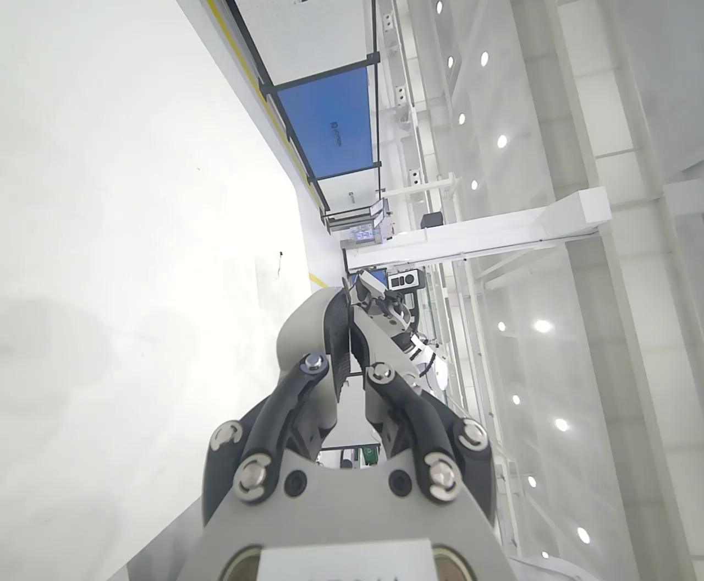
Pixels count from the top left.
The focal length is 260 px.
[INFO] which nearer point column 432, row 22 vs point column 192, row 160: point column 192, row 160
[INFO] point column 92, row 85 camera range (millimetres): 188
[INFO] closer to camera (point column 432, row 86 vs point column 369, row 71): point column 369, row 71
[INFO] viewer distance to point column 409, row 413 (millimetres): 77
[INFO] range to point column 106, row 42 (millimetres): 201
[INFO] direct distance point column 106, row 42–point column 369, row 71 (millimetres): 2626
